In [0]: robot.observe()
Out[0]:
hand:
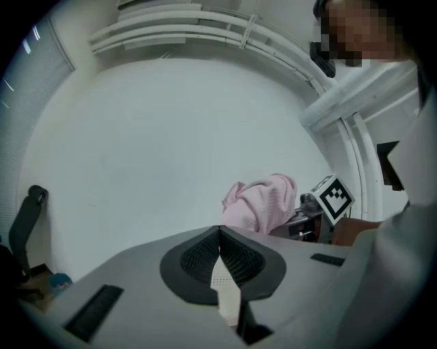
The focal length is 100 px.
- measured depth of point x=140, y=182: 0.45 m
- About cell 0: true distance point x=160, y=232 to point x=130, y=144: 0.51 m
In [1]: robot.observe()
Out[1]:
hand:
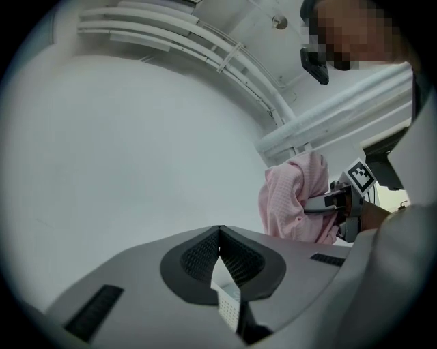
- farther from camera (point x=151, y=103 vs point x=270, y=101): point x=270, y=101
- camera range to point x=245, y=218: 0.75 m
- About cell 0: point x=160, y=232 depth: 0.43 m
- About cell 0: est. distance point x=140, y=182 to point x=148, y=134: 0.28 m
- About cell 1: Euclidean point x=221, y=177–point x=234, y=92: 1.51 m
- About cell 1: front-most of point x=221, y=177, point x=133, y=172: point x=133, y=172
